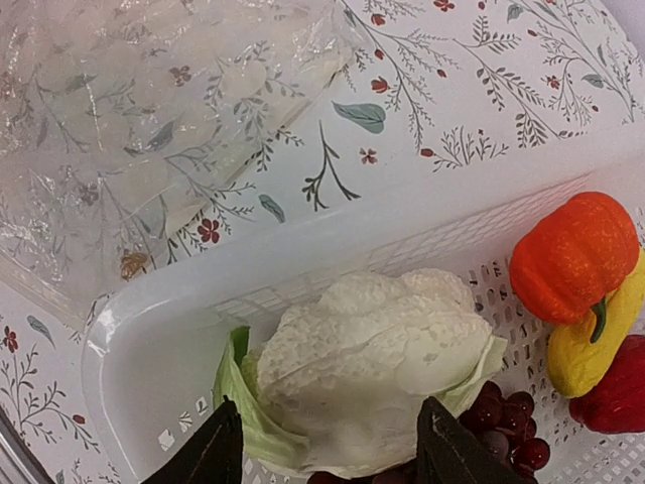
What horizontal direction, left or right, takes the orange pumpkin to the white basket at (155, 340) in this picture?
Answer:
Left.
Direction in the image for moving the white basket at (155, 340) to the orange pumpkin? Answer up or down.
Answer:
Up.
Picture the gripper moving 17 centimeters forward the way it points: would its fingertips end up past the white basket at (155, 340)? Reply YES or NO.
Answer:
YES.
